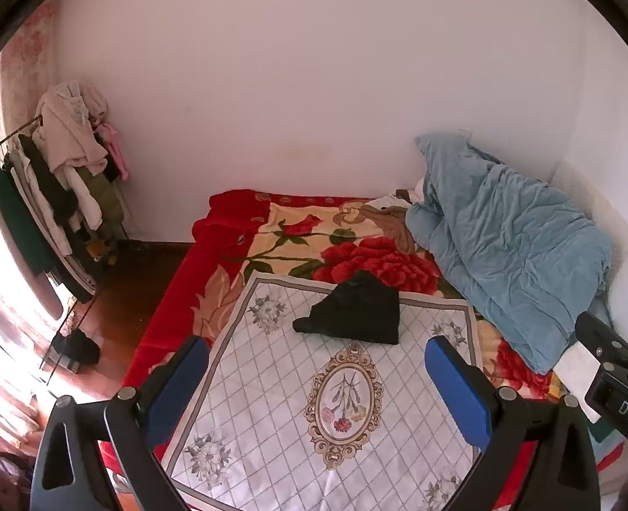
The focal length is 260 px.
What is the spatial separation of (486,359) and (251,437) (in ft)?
2.45

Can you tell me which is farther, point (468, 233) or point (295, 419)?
point (468, 233)

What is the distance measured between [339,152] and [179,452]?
4.416 ft

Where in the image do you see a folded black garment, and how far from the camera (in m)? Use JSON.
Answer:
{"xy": [354, 310], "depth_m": 0.796}

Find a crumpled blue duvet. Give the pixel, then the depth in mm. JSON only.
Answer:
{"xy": [511, 244], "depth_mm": 758}

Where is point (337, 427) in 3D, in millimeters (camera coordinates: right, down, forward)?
(60, 444, 569)

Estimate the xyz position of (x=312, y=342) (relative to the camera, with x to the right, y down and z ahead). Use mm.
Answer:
(-4, 264, 770)

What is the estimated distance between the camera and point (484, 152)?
953mm

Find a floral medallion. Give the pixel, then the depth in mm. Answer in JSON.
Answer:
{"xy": [313, 420], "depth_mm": 587}

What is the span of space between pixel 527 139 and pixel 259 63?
136.1 centimetres

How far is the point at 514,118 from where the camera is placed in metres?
0.87

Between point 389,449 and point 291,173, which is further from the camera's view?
point 291,173

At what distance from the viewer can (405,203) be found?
3.904ft

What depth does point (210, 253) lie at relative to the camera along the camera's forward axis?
1.05 meters

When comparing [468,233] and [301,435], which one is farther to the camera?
[468,233]

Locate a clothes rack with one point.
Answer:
[56, 192]

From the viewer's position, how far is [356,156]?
1203 millimetres

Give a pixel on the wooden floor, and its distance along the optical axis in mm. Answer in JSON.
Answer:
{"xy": [133, 295], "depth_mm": 1416}

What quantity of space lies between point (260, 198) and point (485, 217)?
107.3cm

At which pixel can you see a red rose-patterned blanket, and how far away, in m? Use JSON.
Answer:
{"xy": [305, 244], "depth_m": 1.106}

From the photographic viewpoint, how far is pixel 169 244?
5.641 feet

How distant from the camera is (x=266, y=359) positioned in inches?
28.61

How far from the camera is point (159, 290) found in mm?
1446
